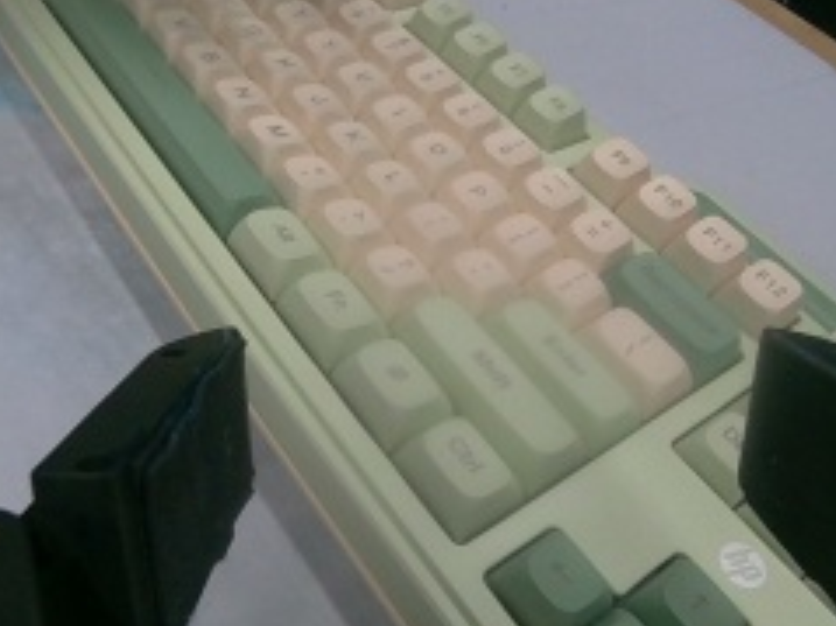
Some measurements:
<question>Judging by the image, how wide do you think the Ctrl key located at (459, 477) is in cm?</question>
<answer>Roughly 1.7 cm</answer>
<question>which is deeper the keyboard located at (501, 299) or the Ctrl key located at (459, 477)</question>
<answer>The keyboard</answer>
